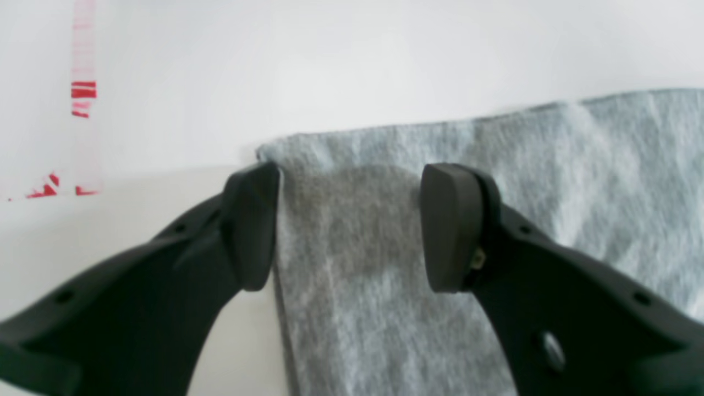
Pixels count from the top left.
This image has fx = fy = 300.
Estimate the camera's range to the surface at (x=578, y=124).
The camera is 13.3 centimetres from the surface at (x=578, y=124).
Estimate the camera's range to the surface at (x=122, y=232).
The camera is 11.3 centimetres from the surface at (x=122, y=232).
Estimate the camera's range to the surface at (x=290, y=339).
The camera is 11.5 centimetres from the surface at (x=290, y=339).
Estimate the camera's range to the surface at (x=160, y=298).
The camera is 6.2 centimetres from the surface at (x=160, y=298).
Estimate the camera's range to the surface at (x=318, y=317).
The camera is 11.6 centimetres from the surface at (x=318, y=317).
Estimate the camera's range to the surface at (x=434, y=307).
The camera is 12.1 centimetres from the surface at (x=434, y=307).
